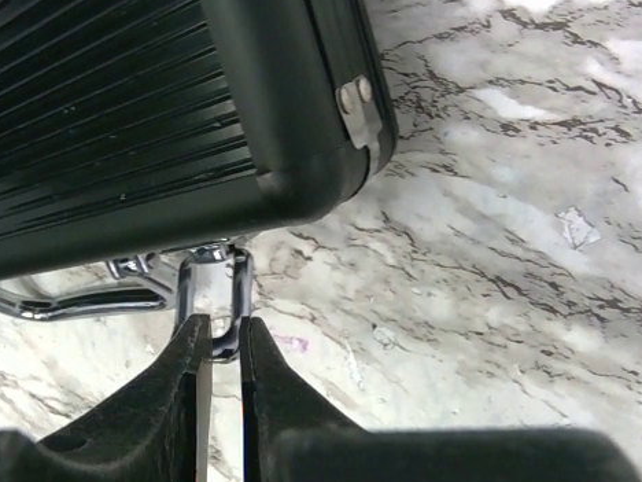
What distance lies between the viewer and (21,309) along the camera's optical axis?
26.7cm

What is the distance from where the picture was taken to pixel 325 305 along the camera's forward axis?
208mm

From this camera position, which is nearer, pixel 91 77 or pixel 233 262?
pixel 91 77

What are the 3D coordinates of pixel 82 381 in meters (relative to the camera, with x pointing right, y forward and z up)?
(-0.119, 0.284, -0.070)

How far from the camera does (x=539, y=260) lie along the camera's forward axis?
0.174m

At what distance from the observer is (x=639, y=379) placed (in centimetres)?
17.4

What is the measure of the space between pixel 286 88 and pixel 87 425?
7.4 cm

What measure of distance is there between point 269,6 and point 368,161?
0.043 metres

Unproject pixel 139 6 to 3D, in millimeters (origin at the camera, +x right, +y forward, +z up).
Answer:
(-38, 122, 50)

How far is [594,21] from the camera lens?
0.488 feet

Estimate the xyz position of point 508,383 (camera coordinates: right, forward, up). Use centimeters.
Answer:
(5.7, 19.1, -4.4)

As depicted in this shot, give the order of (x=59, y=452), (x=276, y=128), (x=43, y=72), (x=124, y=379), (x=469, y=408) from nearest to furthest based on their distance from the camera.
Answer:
(x=59, y=452) < (x=276, y=128) < (x=43, y=72) < (x=469, y=408) < (x=124, y=379)

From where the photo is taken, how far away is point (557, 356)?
0.594ft

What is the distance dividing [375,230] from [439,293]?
0.091 ft

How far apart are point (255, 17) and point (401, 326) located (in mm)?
117

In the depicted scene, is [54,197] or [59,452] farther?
[54,197]

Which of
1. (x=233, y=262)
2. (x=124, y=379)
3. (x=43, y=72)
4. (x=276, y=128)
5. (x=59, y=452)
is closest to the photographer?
(x=59, y=452)

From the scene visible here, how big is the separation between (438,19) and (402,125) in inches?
1.16

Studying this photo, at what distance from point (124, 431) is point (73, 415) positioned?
257mm

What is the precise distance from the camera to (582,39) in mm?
151

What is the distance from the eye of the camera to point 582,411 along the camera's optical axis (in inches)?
7.24

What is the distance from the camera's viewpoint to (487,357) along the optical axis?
191mm
